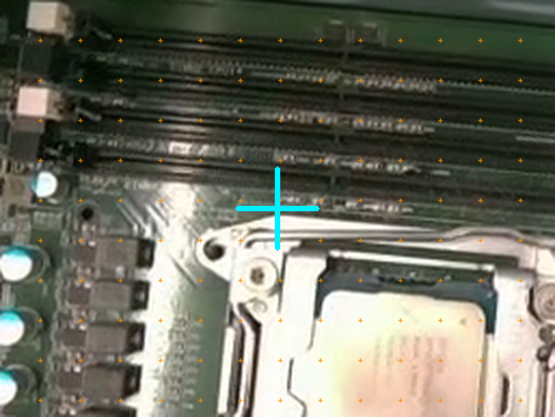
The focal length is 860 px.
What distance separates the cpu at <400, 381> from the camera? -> 19.6 centimeters
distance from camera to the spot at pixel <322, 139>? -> 20.9 centimeters
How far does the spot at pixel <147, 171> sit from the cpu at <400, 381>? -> 7.9 centimeters
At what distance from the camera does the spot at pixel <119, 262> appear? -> 20.8 centimeters
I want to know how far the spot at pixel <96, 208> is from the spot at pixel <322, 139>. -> 5.8 centimeters
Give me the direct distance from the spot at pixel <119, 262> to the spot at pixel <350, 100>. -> 6.7 centimeters
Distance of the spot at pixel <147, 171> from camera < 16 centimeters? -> Nope
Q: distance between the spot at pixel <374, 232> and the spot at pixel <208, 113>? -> 5.0 centimeters
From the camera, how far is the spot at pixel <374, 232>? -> 20.4 centimeters
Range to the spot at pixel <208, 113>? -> 21.4 centimeters
